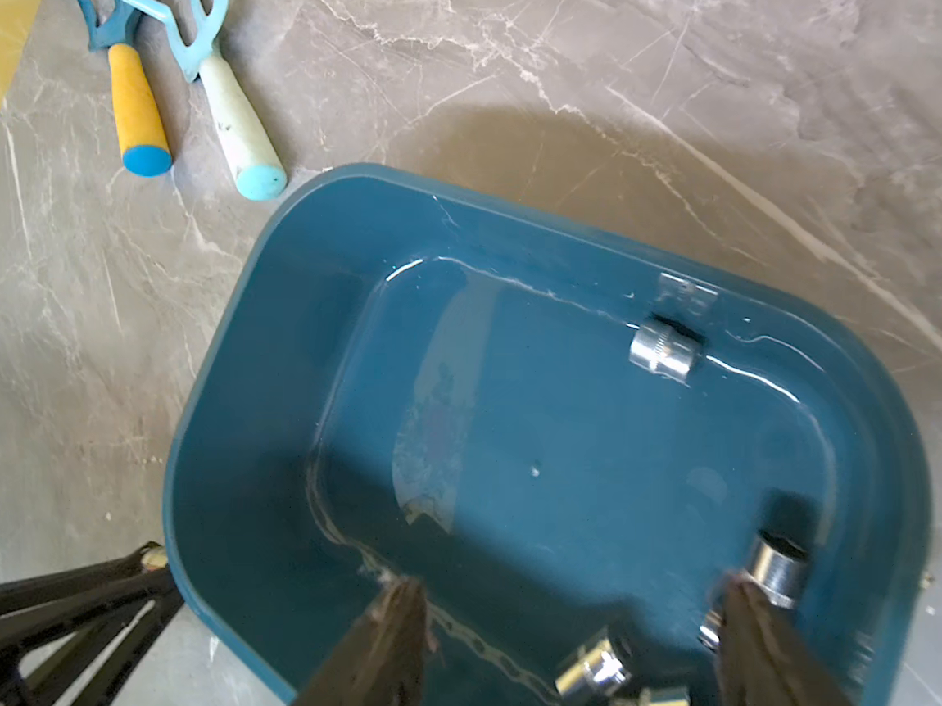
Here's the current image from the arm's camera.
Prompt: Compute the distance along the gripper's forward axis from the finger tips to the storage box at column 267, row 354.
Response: About 5 in, forward only.

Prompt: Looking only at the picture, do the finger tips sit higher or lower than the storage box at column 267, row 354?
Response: The finger tips are lower in the picture.

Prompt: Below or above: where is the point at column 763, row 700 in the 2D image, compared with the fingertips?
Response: The point at column 763, row 700 appears below the fingertips in the 2D image.

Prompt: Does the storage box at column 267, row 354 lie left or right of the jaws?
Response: Should be left.

